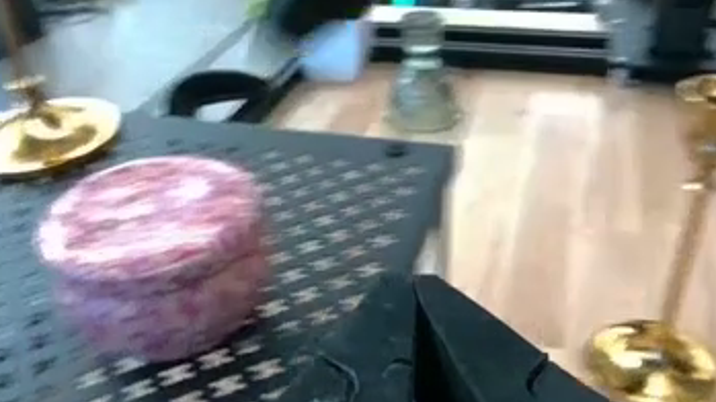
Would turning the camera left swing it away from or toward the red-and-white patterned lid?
toward
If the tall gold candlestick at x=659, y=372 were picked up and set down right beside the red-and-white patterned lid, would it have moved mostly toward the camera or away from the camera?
toward the camera
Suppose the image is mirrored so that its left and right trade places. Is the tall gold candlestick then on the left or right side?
left
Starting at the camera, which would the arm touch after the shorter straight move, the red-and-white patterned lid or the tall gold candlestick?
the red-and-white patterned lid
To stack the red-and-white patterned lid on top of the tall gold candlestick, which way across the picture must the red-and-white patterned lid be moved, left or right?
right
